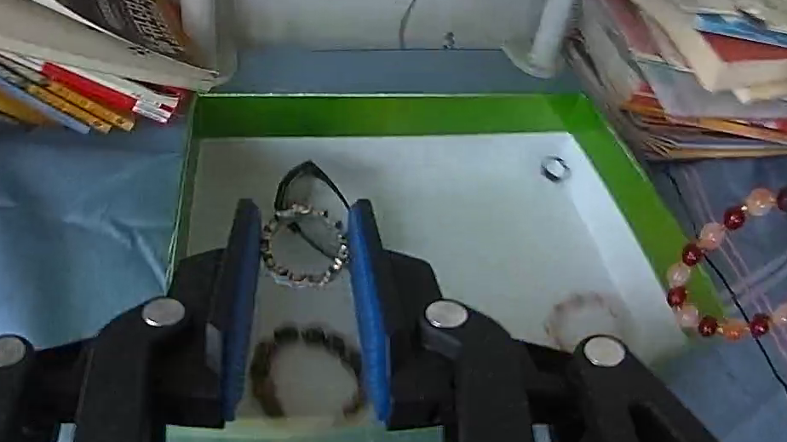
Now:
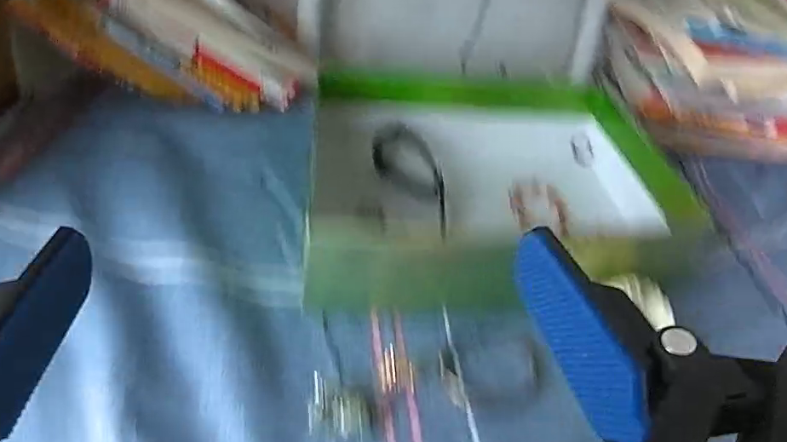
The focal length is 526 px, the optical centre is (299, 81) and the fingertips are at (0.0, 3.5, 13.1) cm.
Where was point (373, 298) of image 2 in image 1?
out of view
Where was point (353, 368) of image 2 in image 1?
out of view
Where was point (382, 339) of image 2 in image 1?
out of view
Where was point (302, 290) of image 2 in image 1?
[181, 433]
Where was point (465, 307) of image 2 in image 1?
out of view
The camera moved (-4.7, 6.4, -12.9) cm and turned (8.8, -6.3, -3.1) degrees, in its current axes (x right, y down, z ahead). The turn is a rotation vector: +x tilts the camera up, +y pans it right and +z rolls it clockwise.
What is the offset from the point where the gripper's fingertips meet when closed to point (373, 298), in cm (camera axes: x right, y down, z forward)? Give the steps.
In image 1: out of view, so can't triangulate
Estimated depth ≈ 29.2 cm
Right of the camera ≈ 4.4 cm
Down from the camera ≈ 12.9 cm
Offset = (right, down, depth) − fingertips = (4.4, 12.9, 29.2) − (0.0, 3.5, 13.1) = (4.4, 9.4, 16.1) cm
Between the fingers? no
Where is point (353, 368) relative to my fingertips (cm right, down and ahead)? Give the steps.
In image 1: out of view, so can't triangulate
Estimated depth ≈ 26.6 cm
Right of the camera ≈ 3.0 cm
Down from the camera ≈ 16.3 cm
Offset = (right, down, depth) − fingertips = (3.0, 16.3, 26.6) − (0.0, 3.5, 13.1) = (3.0, 12.8, 13.5) cm
Between the fingers? no
